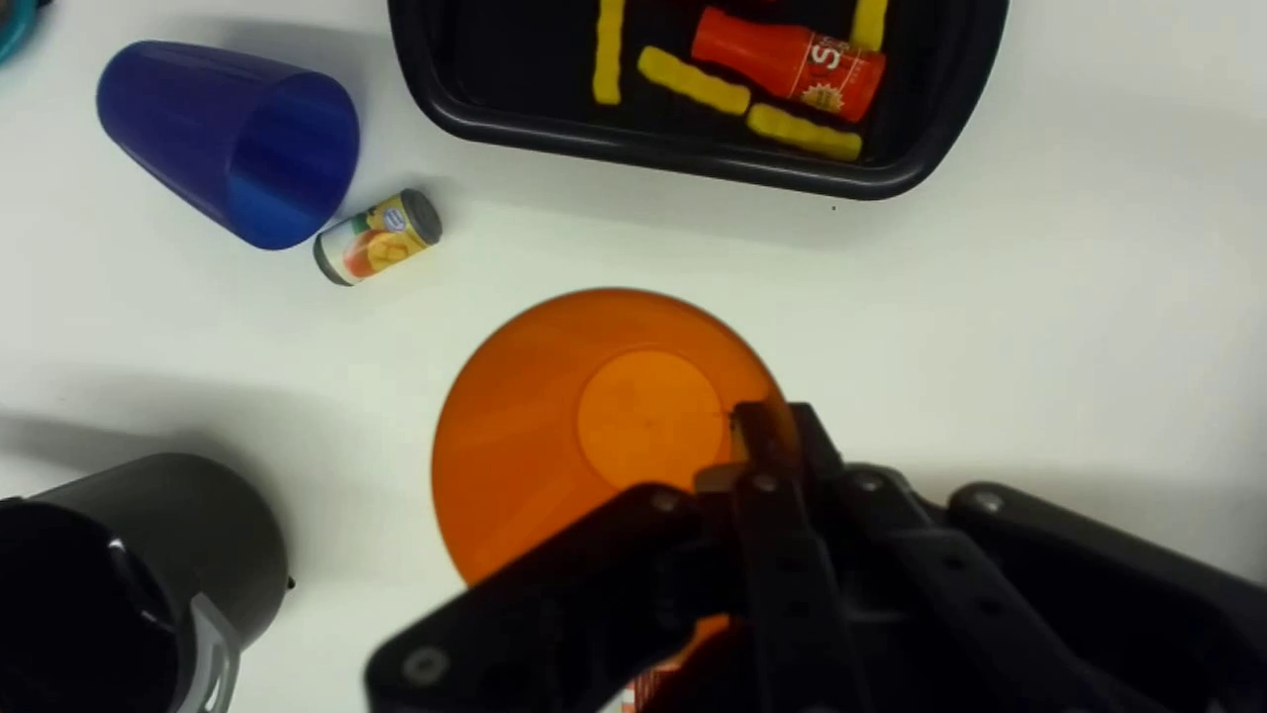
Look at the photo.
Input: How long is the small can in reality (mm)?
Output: Around 57 mm.
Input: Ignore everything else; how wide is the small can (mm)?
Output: Around 25 mm.
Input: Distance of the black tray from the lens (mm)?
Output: Around 330 mm.
